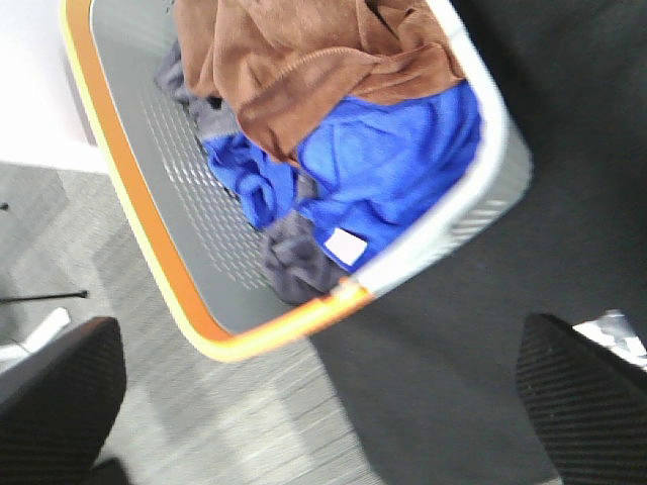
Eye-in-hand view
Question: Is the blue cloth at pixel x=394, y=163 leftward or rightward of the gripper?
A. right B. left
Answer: A

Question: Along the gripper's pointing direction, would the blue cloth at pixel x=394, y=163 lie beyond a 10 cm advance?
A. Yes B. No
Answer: A

